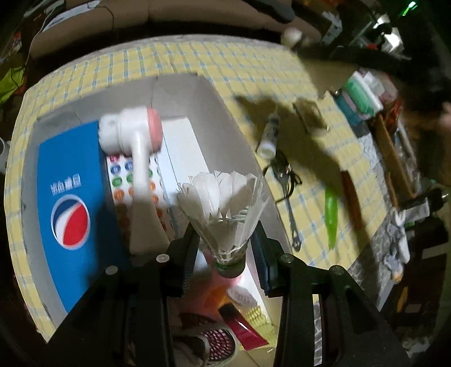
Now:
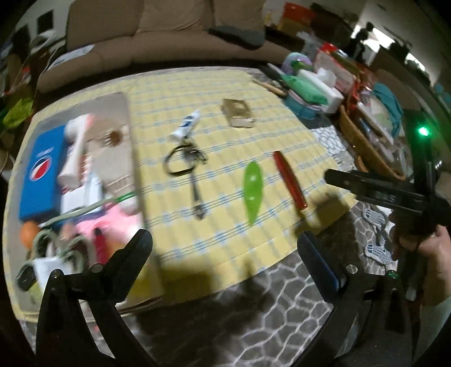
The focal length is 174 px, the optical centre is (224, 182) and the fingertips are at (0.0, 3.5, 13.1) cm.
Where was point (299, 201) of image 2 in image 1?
[358, 221]
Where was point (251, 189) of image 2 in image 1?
[330, 213]
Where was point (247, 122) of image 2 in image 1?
[322, 133]
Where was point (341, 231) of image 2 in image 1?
[373, 245]
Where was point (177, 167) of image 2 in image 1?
[274, 191]
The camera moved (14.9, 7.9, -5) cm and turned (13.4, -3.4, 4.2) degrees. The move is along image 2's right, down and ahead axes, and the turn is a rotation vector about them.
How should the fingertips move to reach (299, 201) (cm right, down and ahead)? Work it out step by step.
In image 1: (358, 221)
Lens distortion: too large to triangulate
Estimated depth ≈ 26.0 cm
Right of the camera ≈ 12.1 cm
Down from the camera ≈ 3.1 cm
Offset = (right, down, depth) − fingertips = (12.1, 3.1, 26.0) − (0.0, 3.5, 13.1) = (12.1, -0.4, 12.9) cm
Between the fingers? no
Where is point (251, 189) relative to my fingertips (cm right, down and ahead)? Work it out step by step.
In image 1: (330, 213)
Lens distortion: too large to triangulate
Estimated depth ≈ 26.3 cm
Right of the camera = (x − centre x) × depth / focal length = (251 − 224) × 26.3 / 174 = 4.1 cm
Down from the camera = (y − centre y) × depth / focal length = (189 − 182) × 26.3 / 174 = 1.1 cm
Offset = (right, down, depth) − fingertips = (4.1, 1.1, 26.3) − (0.0, 3.5, 13.1) = (4.1, -2.4, 13.2) cm
Between the fingers? no
